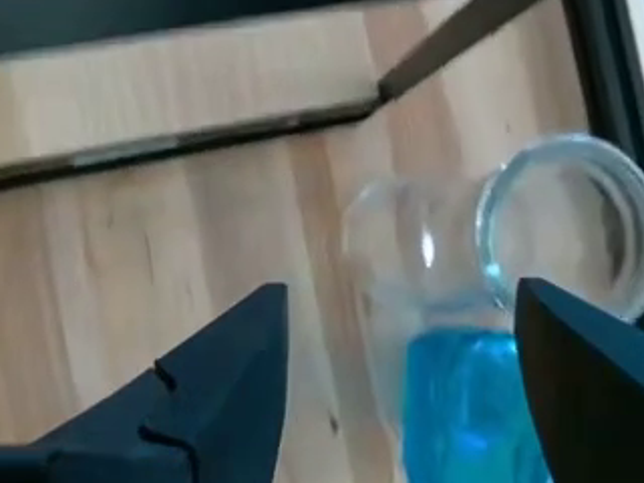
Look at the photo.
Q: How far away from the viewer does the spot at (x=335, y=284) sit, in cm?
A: About 28.3 centimetres.
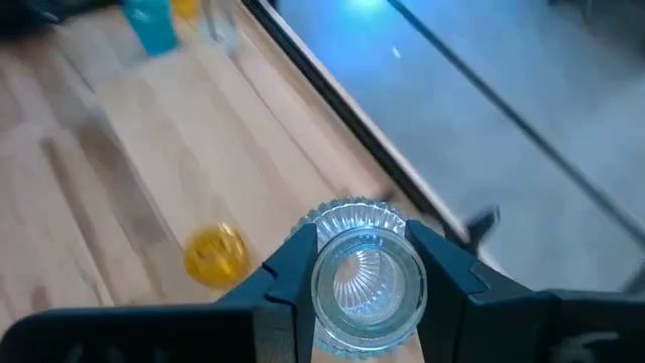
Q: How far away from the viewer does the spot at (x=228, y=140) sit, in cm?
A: About 46.4 centimetres.
